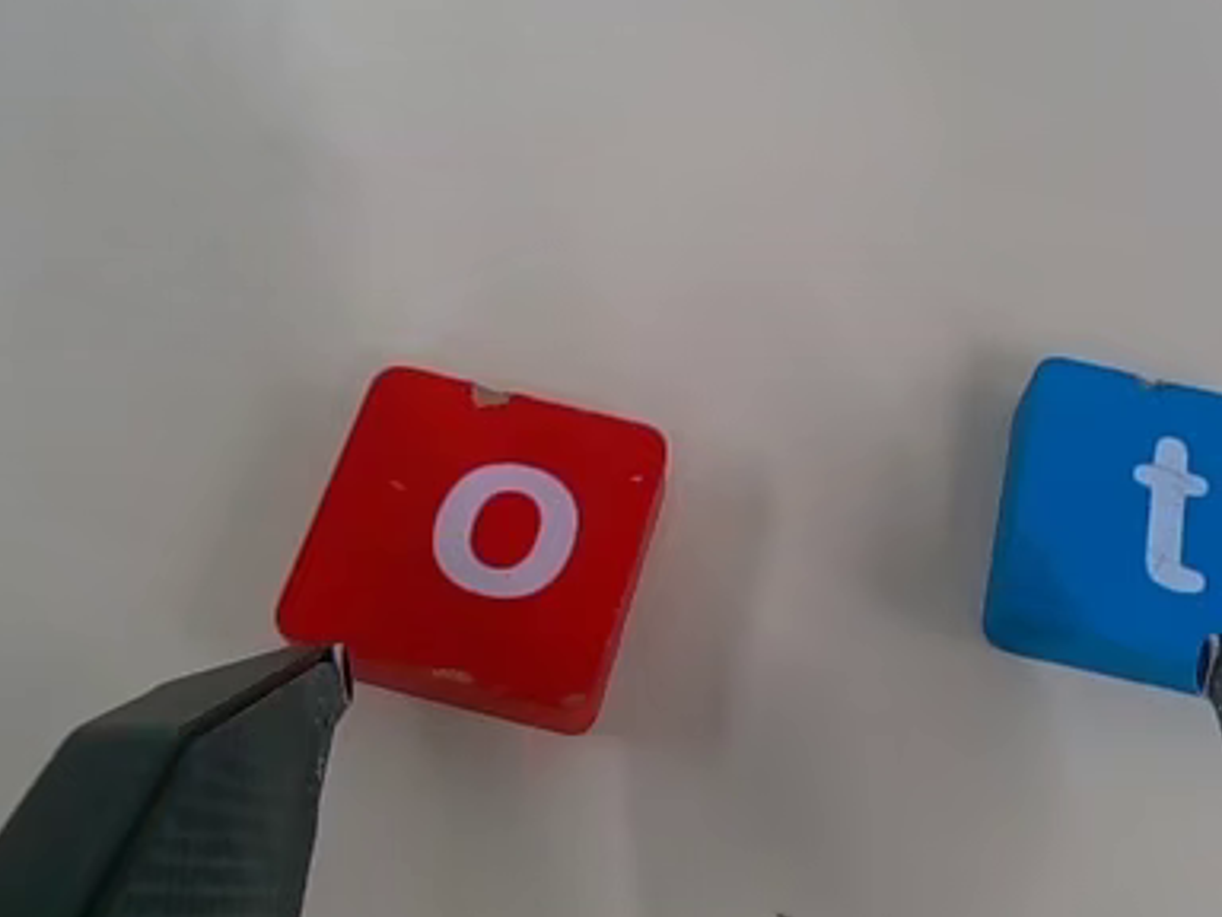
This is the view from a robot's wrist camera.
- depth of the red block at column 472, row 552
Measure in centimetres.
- 12.8 centimetres
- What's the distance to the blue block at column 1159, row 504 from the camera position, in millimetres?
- 135 millimetres
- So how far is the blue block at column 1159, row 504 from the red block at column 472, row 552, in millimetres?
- 73 millimetres
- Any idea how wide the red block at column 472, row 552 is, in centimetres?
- 3.4 centimetres
